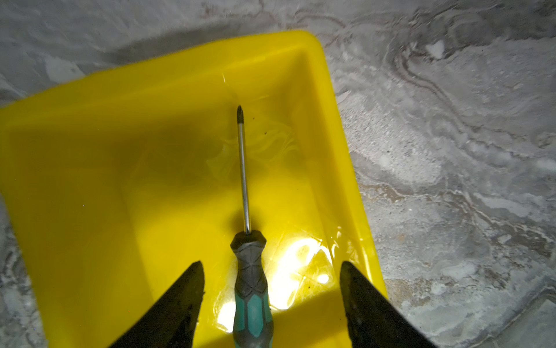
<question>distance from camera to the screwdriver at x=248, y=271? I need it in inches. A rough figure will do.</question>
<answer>6 inches.</answer>
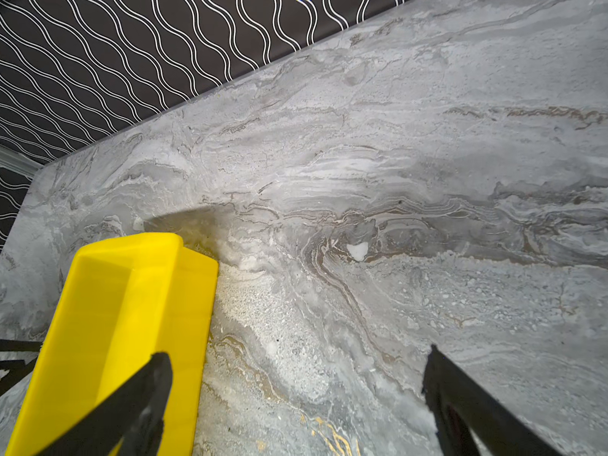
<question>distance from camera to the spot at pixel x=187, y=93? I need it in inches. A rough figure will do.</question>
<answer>20 inches.</answer>
